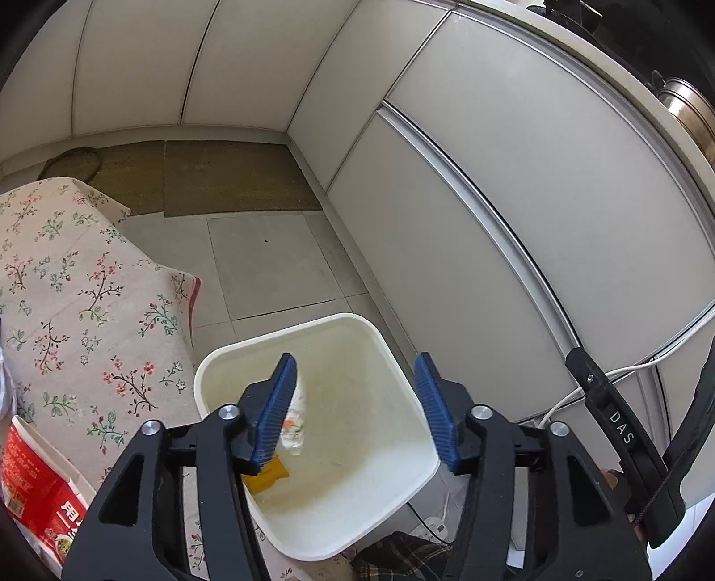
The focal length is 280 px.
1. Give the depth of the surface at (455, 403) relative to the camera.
7.9 cm.
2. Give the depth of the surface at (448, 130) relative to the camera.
43.3 cm.
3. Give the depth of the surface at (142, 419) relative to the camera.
15.8 cm.
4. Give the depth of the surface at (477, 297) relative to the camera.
45.8 cm.
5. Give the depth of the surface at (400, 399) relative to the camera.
31.6 cm.
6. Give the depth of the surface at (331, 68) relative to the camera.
63.9 cm.
